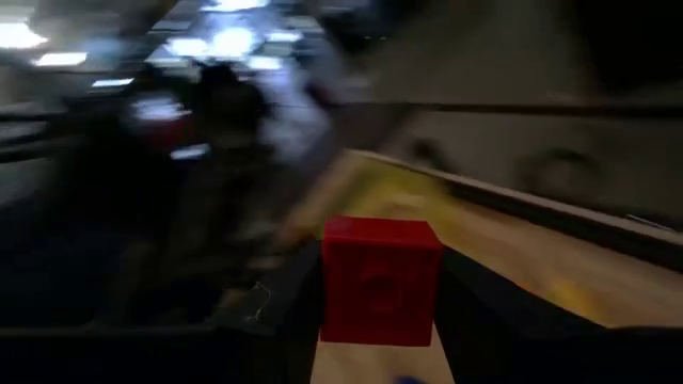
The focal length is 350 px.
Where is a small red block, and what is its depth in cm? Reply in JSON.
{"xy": [380, 280], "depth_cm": 9.1}
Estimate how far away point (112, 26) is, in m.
3.398
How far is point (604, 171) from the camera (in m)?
1.372
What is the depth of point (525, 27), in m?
2.395
